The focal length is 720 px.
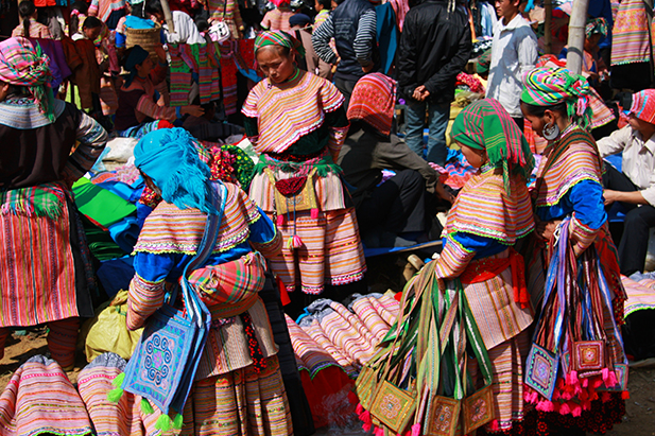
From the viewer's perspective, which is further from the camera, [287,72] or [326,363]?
[287,72]

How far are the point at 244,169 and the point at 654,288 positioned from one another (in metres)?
3.05

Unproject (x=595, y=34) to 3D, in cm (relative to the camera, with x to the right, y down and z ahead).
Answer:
(319, -219, 846)

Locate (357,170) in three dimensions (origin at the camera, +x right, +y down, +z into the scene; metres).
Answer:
(0.22, -0.36, 5.40)

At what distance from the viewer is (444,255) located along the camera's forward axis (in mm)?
3180

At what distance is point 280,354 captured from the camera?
11.4ft

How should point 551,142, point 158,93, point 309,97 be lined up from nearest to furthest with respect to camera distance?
point 551,142 < point 309,97 < point 158,93

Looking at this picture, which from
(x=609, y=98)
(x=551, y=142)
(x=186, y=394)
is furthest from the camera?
(x=609, y=98)

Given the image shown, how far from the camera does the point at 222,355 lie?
117 inches

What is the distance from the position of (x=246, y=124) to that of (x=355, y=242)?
1.32 meters

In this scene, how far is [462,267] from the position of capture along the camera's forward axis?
3.15 m

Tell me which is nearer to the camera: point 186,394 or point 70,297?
point 186,394

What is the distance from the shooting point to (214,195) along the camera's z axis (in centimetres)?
292

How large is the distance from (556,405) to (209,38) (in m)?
5.44

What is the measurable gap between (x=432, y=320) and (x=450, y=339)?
0.38ft

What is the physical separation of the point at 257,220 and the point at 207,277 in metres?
0.41

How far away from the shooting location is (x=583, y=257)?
3.39m

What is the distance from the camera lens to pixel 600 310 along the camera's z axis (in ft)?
11.2

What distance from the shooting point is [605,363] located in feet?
11.1

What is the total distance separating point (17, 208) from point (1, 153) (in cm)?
35

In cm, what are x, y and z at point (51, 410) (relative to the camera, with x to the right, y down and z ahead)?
(-131, 91, 350)

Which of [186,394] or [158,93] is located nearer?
[186,394]

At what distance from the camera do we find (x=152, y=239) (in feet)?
9.24
